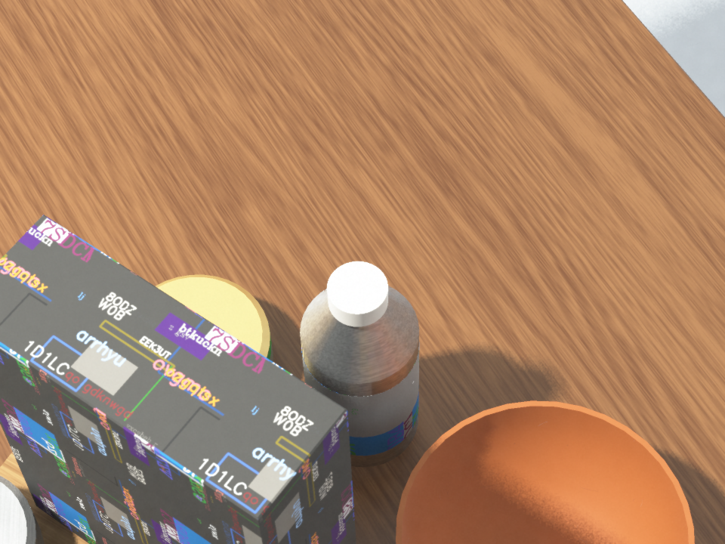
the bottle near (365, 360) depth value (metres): 0.902
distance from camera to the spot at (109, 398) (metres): 0.775
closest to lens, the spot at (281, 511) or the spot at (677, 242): spot at (281, 511)
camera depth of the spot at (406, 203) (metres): 1.082
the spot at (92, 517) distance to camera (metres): 0.921
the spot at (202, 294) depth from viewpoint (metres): 1.012
